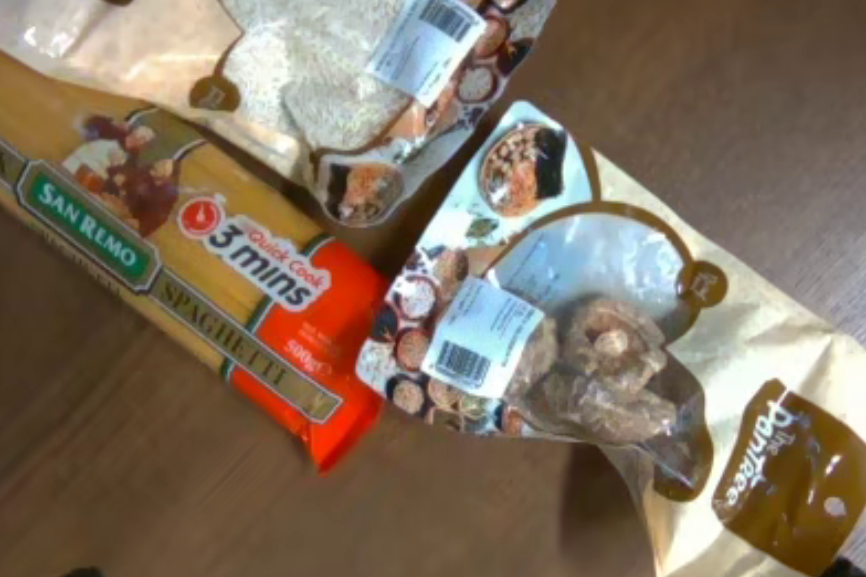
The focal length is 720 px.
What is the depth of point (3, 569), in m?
0.374
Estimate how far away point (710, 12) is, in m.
0.339
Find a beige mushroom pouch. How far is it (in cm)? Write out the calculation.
Position in the image: (577, 326)
Edges: (427, 229), (849, 532)
Apparent size = sqrt((849 - 427)^2 + (532 - 229)^2) = 520 px
True size: about 22.4 cm
Distance = focal length * true size / apparent size = 720 * 22.4 / 520 = 31.0 cm
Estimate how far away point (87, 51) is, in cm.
32.7
